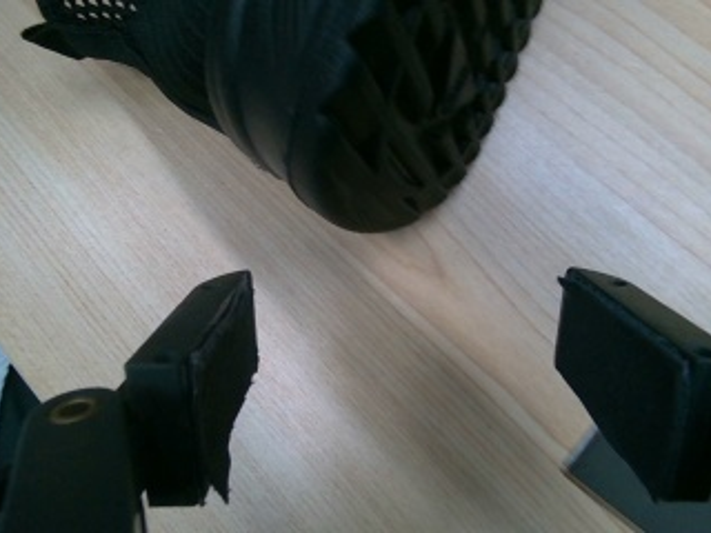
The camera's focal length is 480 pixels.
When you look at this picture and think about how far things are from the camera, which would you say is nearer, the point at (661, 340) or the point at (612, 174)?
The point at (661, 340).
Which is more close to camera, the point at (254, 460) or the point at (165, 334)?
The point at (165, 334).
How much distance separates the camera from the point at (576, 123)?
Roughly 5.8 inches.
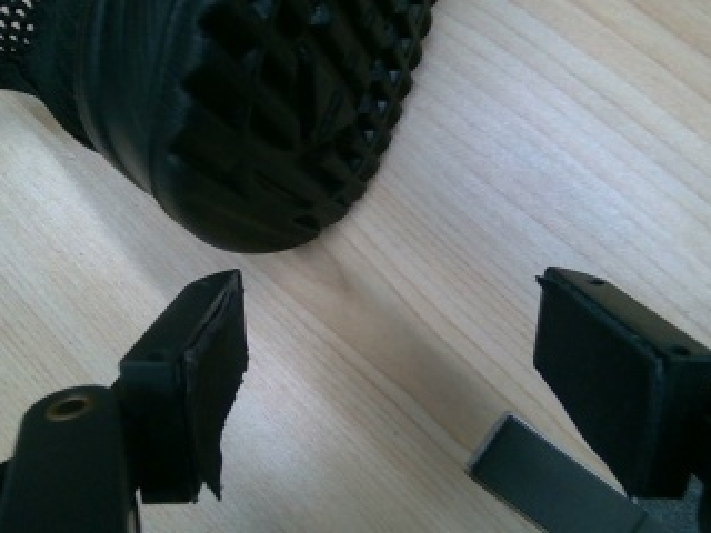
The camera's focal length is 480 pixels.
When you look at this picture and think about how far things are from the camera, which would you say is nearer, the point at (169, 36) or the point at (83, 334)?
The point at (169, 36).
How much distance separates the camera from the point at (463, 229)?
Roughly 6.0 inches.
